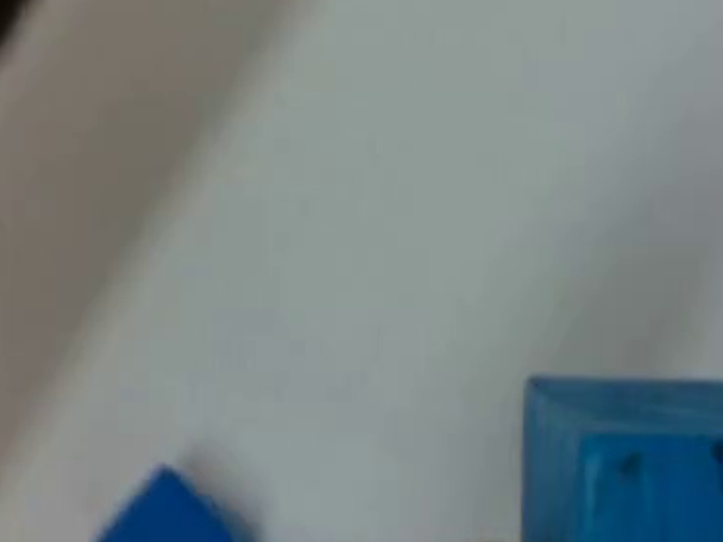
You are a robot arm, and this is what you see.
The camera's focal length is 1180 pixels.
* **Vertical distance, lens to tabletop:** 13.0 in.
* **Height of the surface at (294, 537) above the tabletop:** 0.0 in.
